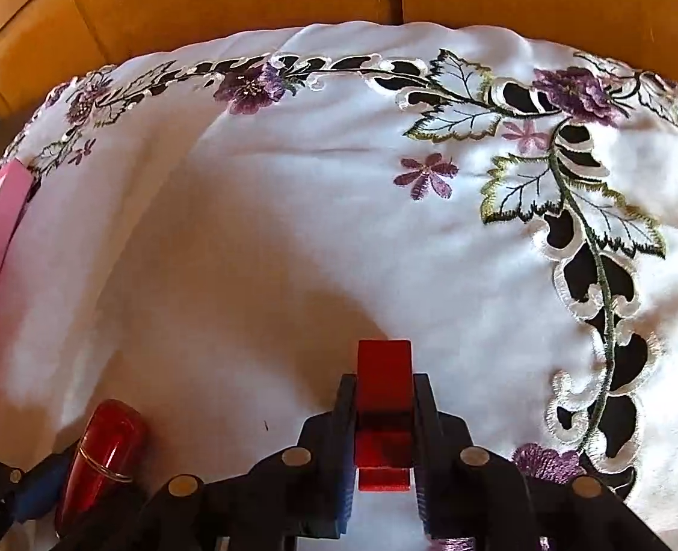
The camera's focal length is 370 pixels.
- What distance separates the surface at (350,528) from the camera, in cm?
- 10.2 centimetres
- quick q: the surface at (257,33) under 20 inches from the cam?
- yes
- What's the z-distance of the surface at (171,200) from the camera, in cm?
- 18.1 centimetres
